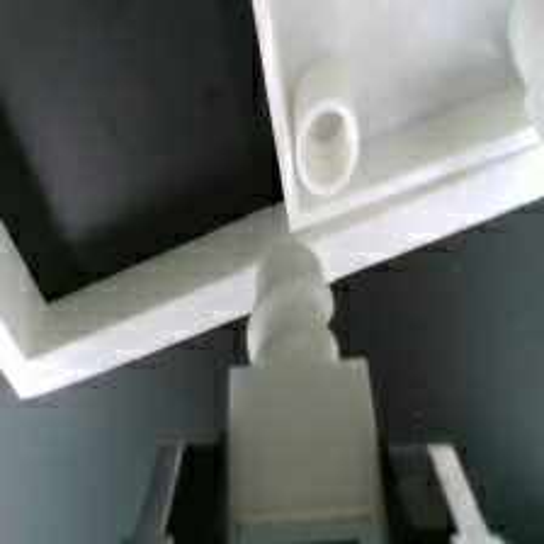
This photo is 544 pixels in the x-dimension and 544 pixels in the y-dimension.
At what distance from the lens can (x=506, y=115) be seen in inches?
8.19

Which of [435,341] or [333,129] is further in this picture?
[435,341]

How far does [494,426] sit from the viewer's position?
0.342 m

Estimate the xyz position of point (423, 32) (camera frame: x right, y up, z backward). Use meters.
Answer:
(0.078, 0.070, -0.204)

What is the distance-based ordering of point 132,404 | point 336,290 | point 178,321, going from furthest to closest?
point 132,404 > point 336,290 > point 178,321

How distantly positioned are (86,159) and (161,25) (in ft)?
0.231

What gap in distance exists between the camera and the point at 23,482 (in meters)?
0.358

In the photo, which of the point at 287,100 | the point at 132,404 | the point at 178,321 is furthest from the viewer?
the point at 132,404

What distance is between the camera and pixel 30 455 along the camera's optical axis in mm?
342

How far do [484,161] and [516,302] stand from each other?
113 mm

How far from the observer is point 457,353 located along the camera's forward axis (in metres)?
0.304

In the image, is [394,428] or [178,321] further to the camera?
[394,428]

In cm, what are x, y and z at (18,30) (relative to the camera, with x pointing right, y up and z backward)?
(-13.6, 7.1, -20.2)

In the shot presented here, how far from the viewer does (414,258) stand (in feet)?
0.874

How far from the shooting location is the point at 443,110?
22.4 centimetres

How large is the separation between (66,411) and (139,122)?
0.178 meters

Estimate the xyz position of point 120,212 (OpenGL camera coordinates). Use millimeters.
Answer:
(-100, 20, -247)

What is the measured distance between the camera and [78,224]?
249 mm

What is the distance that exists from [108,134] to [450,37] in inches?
7.67

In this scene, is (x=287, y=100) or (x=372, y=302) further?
(x=372, y=302)

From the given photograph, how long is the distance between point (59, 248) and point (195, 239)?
8.9 cm

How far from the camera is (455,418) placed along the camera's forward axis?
1.104ft

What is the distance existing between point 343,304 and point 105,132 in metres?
0.171
